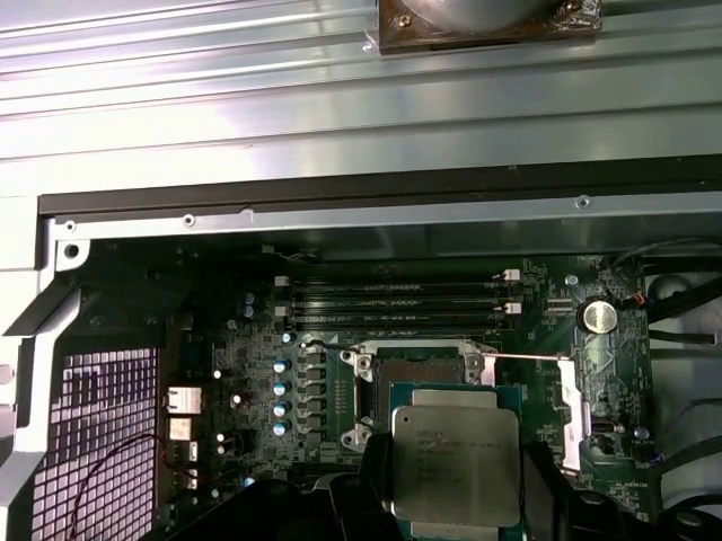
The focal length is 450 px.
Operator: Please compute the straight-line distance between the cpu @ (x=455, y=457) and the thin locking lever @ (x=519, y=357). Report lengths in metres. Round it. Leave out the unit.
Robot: 0.16
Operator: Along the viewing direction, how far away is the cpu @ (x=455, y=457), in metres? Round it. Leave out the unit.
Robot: 0.14
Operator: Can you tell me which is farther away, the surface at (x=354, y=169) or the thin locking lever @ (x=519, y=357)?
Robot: surface at (x=354, y=169)
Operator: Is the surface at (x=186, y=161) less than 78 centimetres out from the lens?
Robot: yes
